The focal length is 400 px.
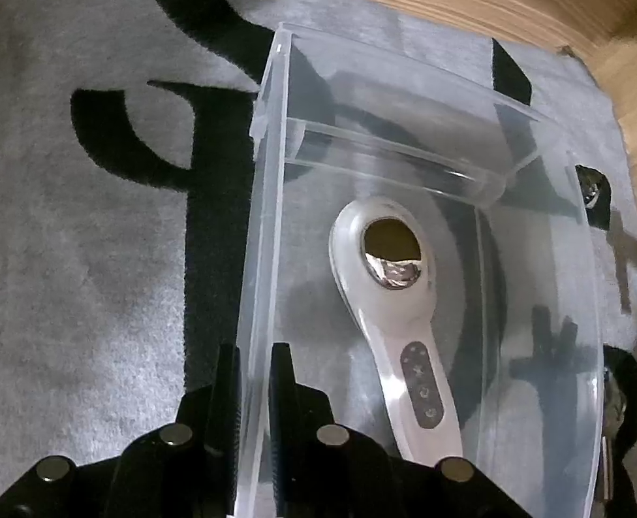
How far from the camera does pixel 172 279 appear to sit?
0.170 meters

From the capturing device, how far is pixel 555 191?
183 millimetres

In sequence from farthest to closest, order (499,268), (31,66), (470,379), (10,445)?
(499,268)
(470,379)
(31,66)
(10,445)

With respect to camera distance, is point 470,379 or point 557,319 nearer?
point 557,319

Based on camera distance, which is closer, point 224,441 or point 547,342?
point 224,441

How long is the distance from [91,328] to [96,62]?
14.0 cm

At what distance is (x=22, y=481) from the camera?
5.3cm

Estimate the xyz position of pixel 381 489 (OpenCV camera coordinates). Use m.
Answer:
(0.013, 0.043, 0.066)

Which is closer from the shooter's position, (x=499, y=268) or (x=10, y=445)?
(x=10, y=445)

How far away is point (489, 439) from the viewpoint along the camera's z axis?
201 mm

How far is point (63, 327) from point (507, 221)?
0.808 ft

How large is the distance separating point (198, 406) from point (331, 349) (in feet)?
0.329

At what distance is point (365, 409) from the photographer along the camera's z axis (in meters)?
0.182

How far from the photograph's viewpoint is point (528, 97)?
0.288 m

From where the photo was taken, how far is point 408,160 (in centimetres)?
22.3

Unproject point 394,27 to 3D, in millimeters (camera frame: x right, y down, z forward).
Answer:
(61, -168, 256)

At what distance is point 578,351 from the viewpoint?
15.8cm

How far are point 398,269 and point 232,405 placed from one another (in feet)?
0.314

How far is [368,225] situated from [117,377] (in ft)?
0.409

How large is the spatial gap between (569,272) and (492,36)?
0.939 ft

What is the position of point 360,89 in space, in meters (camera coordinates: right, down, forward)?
(0.021, -0.077, 0.173)

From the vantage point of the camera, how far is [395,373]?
16.9cm

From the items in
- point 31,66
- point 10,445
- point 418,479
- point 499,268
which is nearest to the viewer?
point 418,479
